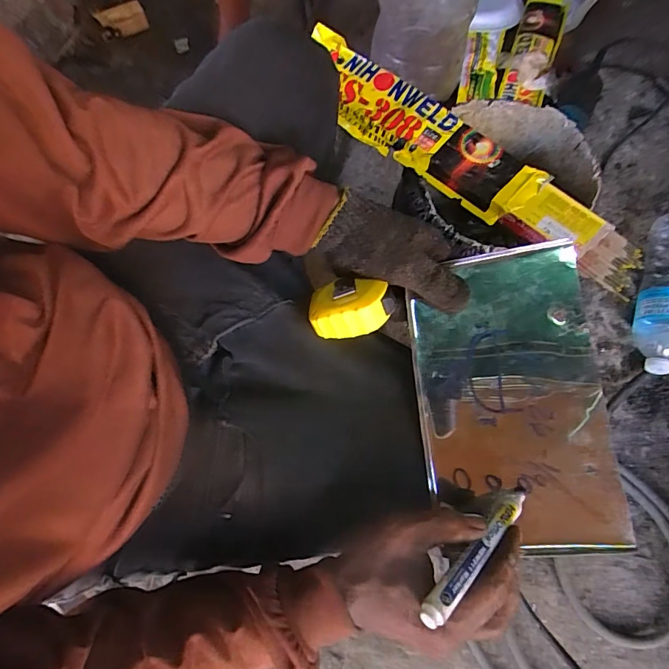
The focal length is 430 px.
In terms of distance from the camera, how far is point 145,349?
285 mm

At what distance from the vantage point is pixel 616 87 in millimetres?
791

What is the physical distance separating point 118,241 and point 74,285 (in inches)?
2.32

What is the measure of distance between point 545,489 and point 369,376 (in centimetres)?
16.2

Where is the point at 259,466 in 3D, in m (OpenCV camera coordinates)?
(-0.061, 0.107, 0.348)

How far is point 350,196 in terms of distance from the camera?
1.117 feet

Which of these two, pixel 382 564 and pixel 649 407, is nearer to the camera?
pixel 382 564

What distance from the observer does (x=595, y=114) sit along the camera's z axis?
777 mm

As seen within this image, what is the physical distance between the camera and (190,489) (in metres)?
0.346

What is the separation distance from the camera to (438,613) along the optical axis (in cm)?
25.3

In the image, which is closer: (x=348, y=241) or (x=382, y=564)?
(x=382, y=564)

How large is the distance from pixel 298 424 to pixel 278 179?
196mm

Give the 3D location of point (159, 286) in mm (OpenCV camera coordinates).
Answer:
(-159, -43, 390)

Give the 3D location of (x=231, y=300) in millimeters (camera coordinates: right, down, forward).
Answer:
(-91, -30, 378)

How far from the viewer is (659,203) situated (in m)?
0.742

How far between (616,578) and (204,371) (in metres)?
0.596

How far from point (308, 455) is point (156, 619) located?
14.9cm

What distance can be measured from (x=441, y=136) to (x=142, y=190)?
29.6 centimetres

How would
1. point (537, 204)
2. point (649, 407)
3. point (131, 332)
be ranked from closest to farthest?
point (131, 332), point (537, 204), point (649, 407)

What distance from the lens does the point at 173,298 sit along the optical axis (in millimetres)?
391

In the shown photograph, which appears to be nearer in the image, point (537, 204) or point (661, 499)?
point (537, 204)

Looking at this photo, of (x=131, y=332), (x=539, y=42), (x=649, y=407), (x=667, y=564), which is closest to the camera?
(x=131, y=332)

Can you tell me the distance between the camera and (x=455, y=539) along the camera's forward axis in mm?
285
